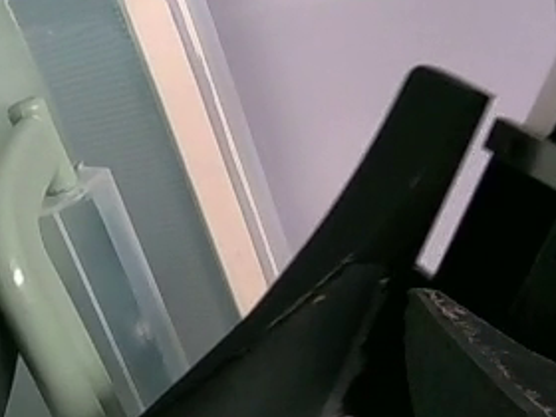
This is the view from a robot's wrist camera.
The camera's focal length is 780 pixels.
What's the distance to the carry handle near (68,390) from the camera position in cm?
14.0 cm.
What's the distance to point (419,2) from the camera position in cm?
62.0 cm.
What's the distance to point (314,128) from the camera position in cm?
69.7 cm.
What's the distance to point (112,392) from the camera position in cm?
14.9 cm.
